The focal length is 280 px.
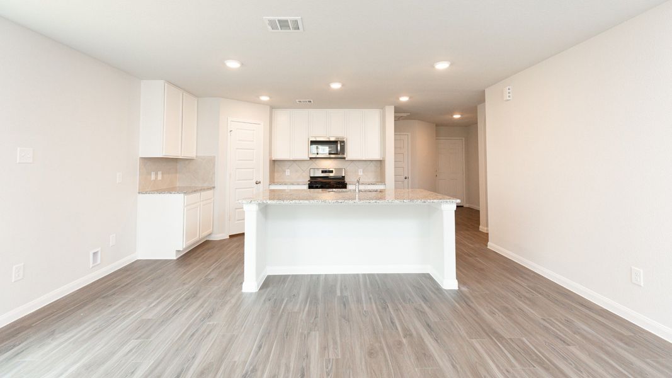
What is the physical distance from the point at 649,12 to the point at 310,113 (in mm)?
4621

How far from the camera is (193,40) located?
2.72 metres

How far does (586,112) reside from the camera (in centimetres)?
270

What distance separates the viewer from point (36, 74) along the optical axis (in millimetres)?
2514

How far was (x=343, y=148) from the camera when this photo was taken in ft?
18.7

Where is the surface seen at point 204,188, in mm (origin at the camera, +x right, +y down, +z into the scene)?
(-2179, -16, 4633)

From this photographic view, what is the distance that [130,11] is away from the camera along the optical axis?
7.33ft

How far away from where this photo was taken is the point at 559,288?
9.39 ft

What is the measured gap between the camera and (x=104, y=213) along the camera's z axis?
3.31m

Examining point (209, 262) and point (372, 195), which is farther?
point (209, 262)

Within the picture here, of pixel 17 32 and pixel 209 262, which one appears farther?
pixel 209 262

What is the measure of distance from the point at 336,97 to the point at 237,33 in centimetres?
245

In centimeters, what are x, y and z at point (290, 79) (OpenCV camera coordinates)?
(-64, -152, 389)

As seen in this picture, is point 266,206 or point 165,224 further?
point 165,224

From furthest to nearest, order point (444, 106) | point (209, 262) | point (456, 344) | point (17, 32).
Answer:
point (444, 106), point (209, 262), point (17, 32), point (456, 344)

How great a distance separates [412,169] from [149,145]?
5.71 meters

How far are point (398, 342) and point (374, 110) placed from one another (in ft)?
15.4

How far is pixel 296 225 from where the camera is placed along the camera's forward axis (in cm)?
326

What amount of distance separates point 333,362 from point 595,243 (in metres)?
2.66

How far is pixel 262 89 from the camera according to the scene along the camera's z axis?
435 centimetres

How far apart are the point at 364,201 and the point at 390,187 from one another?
2916 millimetres

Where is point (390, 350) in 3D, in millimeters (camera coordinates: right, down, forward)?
(360, 1073, 1859)

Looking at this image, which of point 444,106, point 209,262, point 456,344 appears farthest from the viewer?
point 444,106
